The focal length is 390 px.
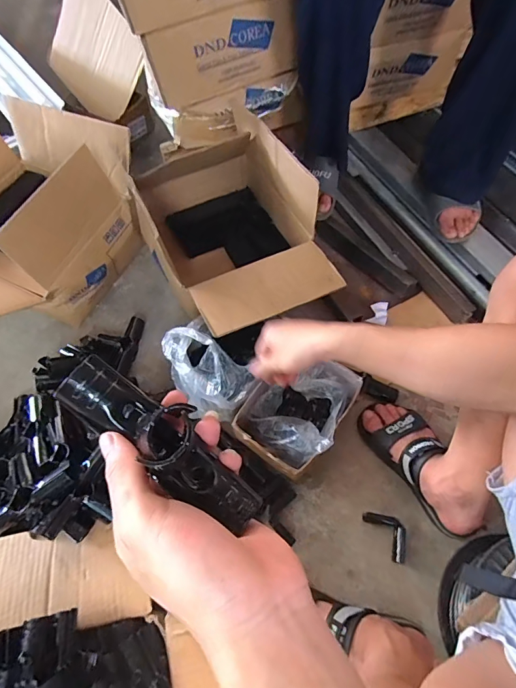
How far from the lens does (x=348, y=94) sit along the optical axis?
75.6 cm

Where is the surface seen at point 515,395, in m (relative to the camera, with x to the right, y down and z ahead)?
(0.240, 0.048, 0.360)

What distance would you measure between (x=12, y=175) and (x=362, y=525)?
1077 mm

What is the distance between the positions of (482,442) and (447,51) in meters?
0.85

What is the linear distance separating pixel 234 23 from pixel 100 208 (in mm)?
429

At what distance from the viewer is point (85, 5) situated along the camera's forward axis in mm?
1021

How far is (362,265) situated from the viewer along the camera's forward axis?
88.4 centimetres

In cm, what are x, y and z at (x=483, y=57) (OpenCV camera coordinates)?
(30.9, -39.3, 52.9)

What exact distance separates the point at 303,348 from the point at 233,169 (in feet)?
2.18

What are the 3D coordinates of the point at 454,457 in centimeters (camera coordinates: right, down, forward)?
(28.4, 16.4, 55.9)

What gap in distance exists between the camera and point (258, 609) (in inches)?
6.80

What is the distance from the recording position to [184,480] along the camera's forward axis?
23.1 cm

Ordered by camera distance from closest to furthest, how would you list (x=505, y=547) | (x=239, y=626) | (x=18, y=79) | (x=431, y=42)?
(x=239, y=626) → (x=505, y=547) → (x=431, y=42) → (x=18, y=79)

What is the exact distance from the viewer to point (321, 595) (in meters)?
0.60

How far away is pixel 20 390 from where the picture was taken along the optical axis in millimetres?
782

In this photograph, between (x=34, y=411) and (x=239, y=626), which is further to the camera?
(x=34, y=411)

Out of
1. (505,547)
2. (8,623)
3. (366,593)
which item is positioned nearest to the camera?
(8,623)

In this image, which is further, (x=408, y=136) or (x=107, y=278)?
(x=408, y=136)

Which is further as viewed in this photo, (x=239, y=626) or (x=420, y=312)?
(x=420, y=312)

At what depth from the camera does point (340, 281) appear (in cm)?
70.4

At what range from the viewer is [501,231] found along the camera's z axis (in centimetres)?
87.1

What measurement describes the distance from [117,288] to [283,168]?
1.519 ft

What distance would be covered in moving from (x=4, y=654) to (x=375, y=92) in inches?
46.61
